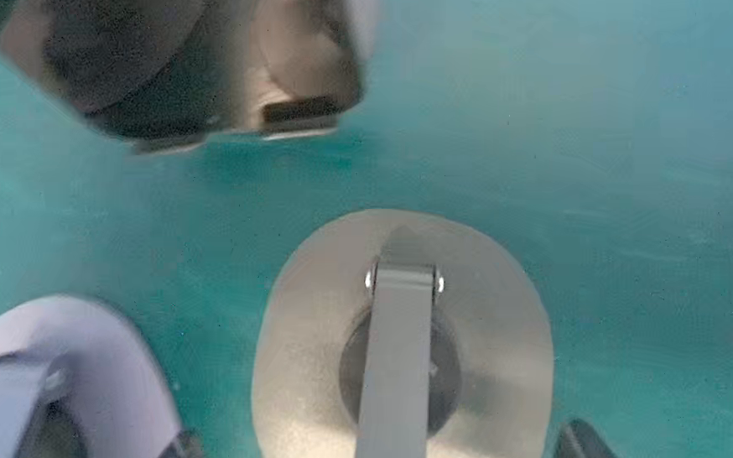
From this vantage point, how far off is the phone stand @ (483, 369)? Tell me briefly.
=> Somewhere near 161 mm.
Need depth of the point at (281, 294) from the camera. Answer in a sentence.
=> It's about 170 mm away.
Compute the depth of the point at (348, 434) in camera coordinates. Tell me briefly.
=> 163 mm from the camera.
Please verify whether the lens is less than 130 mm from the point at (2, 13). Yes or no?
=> yes
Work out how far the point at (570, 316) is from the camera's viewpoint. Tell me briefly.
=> Close to 163 mm.
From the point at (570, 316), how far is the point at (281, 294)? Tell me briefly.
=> Roughly 82 mm in a straight line.
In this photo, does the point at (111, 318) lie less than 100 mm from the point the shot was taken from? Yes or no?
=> no
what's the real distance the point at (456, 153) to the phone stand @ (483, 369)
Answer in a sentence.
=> It's about 57 mm.
